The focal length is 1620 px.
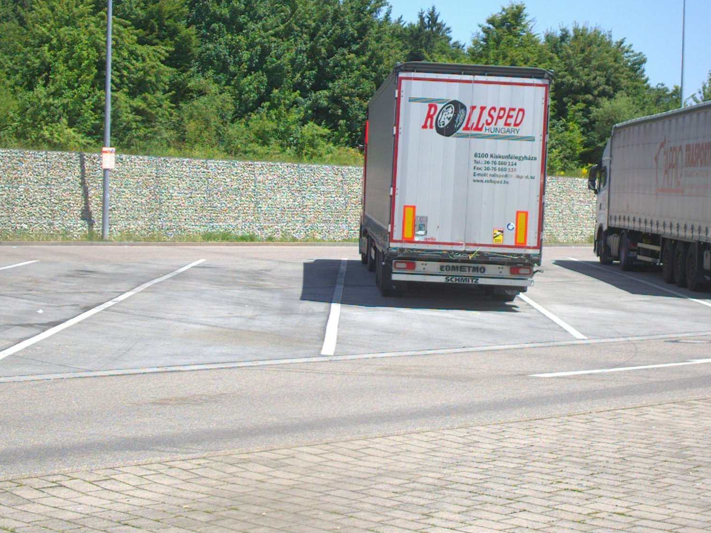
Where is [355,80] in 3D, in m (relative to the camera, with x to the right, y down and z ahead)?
(0.02, -6.76, 59.46)

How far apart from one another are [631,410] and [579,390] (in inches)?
111

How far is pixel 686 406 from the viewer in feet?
40.6

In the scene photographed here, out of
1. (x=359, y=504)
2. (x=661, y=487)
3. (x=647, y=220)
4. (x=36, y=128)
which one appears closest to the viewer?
(x=359, y=504)

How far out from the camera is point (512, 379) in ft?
52.6

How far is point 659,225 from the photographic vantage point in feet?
131

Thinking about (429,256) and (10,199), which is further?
(10,199)

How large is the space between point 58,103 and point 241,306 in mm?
26532

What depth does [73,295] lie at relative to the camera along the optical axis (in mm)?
26304

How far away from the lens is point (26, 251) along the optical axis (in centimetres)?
3952

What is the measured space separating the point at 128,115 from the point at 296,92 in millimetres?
7581

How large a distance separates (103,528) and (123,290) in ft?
67.7

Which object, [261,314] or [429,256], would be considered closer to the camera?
[261,314]

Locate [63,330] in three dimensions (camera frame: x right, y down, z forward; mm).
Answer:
(-3697, 806, 20577)

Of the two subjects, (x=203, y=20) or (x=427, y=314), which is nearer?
(x=427, y=314)

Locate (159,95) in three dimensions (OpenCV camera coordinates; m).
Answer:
(-6.36, -5.52, 52.76)

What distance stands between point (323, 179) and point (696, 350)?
35.4 meters

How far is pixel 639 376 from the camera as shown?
16.6m

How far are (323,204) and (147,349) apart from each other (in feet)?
119

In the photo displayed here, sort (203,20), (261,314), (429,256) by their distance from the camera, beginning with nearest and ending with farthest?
(261,314) < (429,256) < (203,20)

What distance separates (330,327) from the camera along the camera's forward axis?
2256cm

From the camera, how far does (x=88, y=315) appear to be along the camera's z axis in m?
22.9

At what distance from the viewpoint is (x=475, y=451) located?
1001 cm
